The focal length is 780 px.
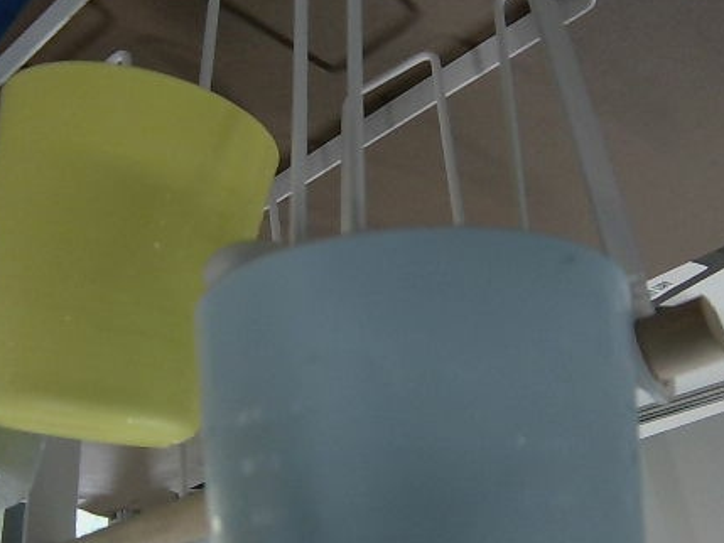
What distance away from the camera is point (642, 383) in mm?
155

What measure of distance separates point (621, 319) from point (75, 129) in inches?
5.04

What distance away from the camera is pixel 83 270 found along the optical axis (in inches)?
7.01

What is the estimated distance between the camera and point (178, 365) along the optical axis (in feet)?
0.61

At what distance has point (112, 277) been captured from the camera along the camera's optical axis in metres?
0.18

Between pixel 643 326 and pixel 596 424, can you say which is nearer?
pixel 596 424

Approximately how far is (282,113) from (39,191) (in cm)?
16.5

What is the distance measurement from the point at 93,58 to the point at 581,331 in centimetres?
23.6

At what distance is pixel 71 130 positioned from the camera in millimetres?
182

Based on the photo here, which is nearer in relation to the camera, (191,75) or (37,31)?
(37,31)

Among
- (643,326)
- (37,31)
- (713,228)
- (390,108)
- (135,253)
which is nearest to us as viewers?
(643,326)

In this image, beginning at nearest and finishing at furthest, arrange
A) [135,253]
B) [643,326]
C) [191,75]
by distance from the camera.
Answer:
[643,326]
[135,253]
[191,75]

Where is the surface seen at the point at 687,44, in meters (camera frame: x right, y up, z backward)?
(0.135, 0.094, -0.323)

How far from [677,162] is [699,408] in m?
0.76

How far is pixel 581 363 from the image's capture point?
0.407 ft

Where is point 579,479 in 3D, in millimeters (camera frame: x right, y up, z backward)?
(33, -32, -120)

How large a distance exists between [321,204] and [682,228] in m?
0.21

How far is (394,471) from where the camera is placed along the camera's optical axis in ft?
0.37

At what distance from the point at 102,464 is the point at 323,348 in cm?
66.1

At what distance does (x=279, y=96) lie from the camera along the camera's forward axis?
0.32m

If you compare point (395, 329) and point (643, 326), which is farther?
point (643, 326)

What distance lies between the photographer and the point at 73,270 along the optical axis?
0.18 m

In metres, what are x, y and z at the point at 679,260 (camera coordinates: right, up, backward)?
(0.197, 0.007, -0.486)
